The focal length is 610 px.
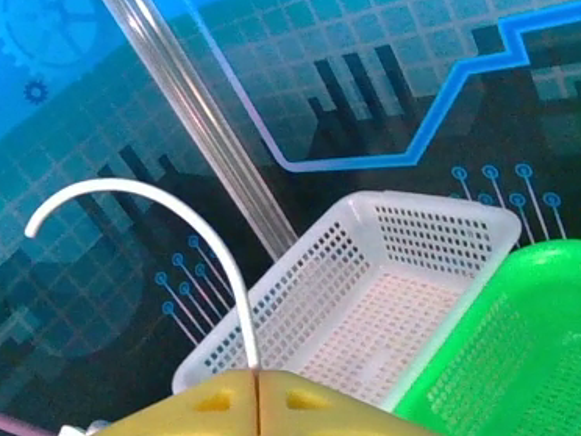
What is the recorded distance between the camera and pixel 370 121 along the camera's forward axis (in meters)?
0.720

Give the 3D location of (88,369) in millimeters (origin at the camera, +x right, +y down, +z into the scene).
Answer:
(-253, 188, 761)

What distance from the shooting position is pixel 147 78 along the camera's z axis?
0.813 m

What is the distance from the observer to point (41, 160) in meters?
0.710

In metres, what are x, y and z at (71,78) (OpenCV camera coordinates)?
(-0.273, -0.173, 0.733)

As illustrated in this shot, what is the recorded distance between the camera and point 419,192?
0.757 m

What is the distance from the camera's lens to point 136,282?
80.8cm

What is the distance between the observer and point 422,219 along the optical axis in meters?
0.736

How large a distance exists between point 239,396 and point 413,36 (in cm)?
58.2

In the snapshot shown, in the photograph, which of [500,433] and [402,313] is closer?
[500,433]

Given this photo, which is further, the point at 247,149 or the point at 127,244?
the point at 247,149

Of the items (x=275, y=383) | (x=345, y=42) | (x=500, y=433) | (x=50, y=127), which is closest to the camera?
(x=275, y=383)

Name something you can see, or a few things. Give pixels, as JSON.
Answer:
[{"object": "white cable", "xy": [141, 189]}]

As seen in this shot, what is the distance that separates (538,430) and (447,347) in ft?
0.347

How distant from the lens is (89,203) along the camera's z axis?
75.6cm

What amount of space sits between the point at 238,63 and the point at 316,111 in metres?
0.120

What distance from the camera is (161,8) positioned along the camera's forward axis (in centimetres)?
78.0

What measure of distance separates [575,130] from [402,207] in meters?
0.222
